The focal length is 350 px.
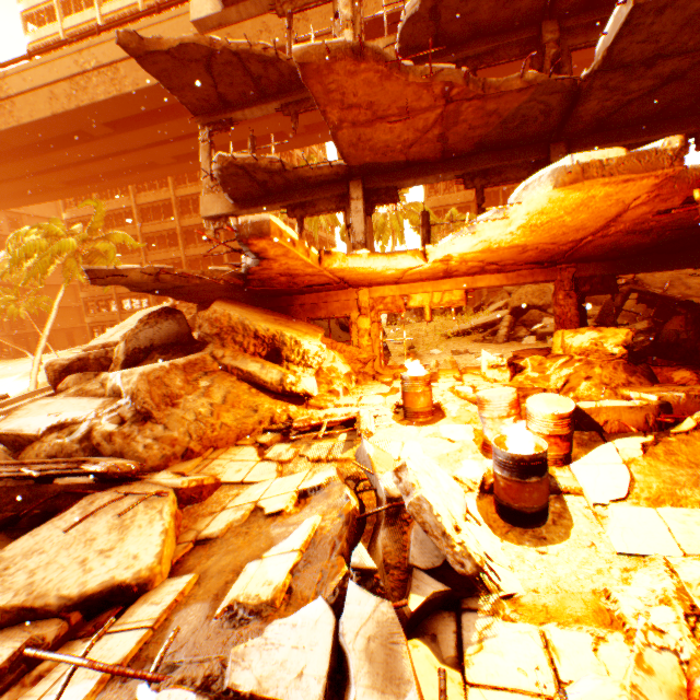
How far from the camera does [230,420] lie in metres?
6.67

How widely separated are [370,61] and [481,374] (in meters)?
6.16

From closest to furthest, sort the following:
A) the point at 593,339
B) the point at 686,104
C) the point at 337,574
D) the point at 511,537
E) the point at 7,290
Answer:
the point at 337,574 < the point at 511,537 < the point at 593,339 < the point at 686,104 < the point at 7,290

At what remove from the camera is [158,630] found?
274 cm

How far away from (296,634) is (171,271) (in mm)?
7876

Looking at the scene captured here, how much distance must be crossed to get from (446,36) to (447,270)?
19.7 ft

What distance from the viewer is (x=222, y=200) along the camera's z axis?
35.3 feet

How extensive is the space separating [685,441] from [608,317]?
7.59 meters

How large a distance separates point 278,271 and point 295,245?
1.32 m

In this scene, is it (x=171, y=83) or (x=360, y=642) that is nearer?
(x=360, y=642)

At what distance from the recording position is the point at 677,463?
160 inches

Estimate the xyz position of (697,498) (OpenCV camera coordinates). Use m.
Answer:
(3.63, 1.55, 3.66)

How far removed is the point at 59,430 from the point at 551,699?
705 cm

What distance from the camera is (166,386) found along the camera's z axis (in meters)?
6.43

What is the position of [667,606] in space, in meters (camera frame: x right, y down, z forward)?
(2.27, 1.83, 2.50)

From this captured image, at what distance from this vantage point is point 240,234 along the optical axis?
17.4 ft

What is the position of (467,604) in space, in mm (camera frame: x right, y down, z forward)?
(927, 2005, 2760)

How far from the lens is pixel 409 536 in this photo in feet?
10.3

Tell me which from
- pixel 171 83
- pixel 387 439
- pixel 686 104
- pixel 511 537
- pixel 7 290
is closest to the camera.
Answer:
pixel 511 537

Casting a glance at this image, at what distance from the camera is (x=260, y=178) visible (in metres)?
9.38

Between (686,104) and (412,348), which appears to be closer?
(686,104)

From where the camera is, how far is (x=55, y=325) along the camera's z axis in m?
49.5

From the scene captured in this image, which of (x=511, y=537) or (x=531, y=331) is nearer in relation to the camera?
(x=511, y=537)
